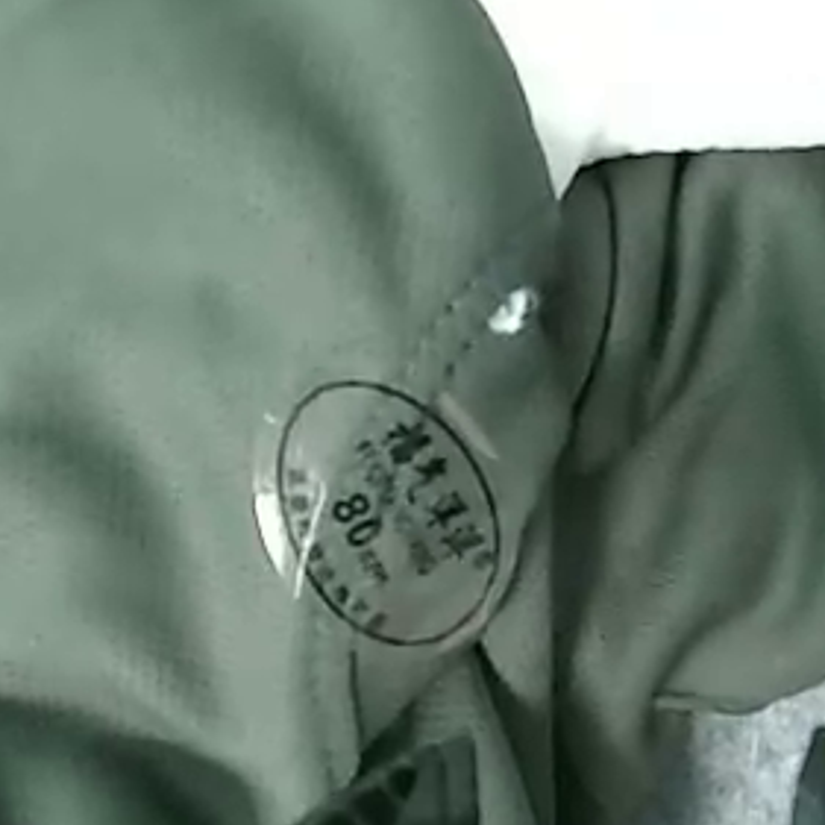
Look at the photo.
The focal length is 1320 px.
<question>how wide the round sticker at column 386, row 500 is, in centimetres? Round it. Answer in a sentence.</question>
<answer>From the image, the width of the round sticker at column 386, row 500 is estimated at 2 cm.</answer>
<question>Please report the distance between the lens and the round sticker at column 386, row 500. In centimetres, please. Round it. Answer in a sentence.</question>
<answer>From the viewpoint of this photo, the round sticker at column 386, row 500 is 14 cm away.</answer>
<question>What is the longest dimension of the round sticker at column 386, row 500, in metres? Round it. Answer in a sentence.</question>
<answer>Judging from the image, the round sticker at column 386, row 500 is about 0.03 m long.</answer>
